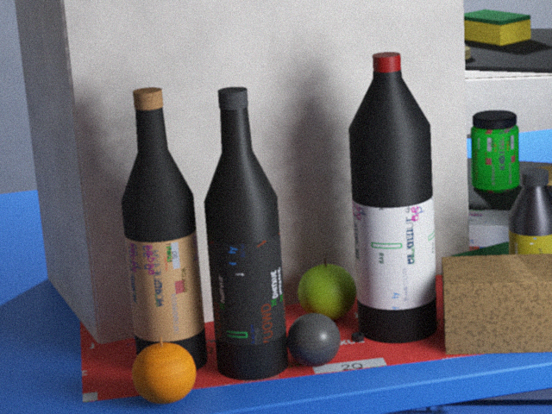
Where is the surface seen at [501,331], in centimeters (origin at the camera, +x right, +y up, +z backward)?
(23.7, -13.1, -146.6)

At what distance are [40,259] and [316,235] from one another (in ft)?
1.418

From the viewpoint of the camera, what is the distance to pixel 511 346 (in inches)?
57.86

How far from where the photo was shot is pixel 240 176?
1.398 meters

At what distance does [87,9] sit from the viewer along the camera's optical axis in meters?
1.467

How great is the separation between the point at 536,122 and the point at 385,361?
1591 mm

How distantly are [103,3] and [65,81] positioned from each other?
0.094m

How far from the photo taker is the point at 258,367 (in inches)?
56.91

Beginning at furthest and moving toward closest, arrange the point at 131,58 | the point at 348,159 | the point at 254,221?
the point at 348,159
the point at 131,58
the point at 254,221

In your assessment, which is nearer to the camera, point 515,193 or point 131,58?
point 131,58

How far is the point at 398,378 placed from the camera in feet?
4.699

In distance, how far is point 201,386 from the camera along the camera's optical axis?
56.78 inches

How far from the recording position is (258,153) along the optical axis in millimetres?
1583

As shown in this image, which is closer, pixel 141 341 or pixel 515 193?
pixel 141 341

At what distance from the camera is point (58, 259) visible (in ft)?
5.601

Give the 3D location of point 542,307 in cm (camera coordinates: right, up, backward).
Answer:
(27.9, -10.5, -145.3)

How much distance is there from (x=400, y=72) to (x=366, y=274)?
22.3 cm
